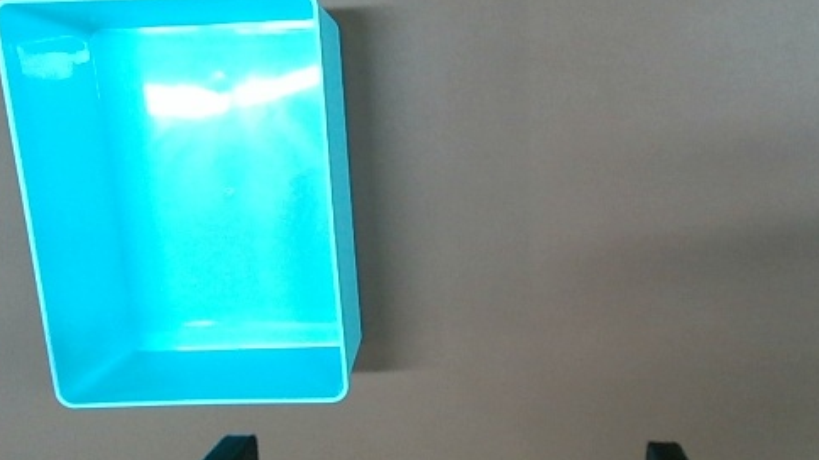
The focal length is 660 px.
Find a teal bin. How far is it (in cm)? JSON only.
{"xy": [178, 120], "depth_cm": 58.9}
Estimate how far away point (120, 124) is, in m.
0.590
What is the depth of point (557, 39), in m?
0.574
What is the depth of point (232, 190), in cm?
60.1
